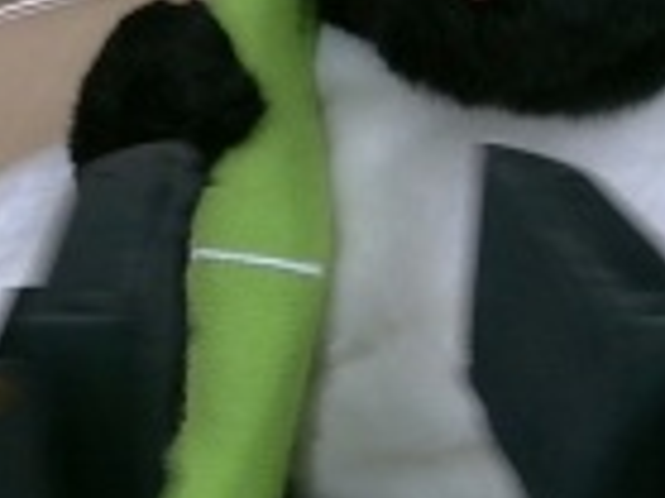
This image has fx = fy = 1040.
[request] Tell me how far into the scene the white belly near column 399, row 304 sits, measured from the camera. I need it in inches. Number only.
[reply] 5.5
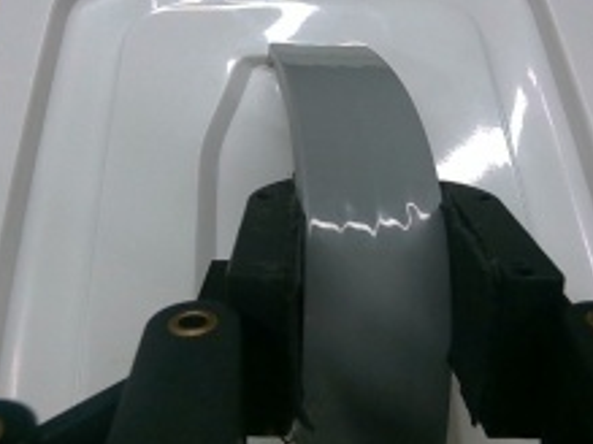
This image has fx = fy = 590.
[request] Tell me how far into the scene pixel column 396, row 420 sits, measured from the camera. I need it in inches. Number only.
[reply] 3.6
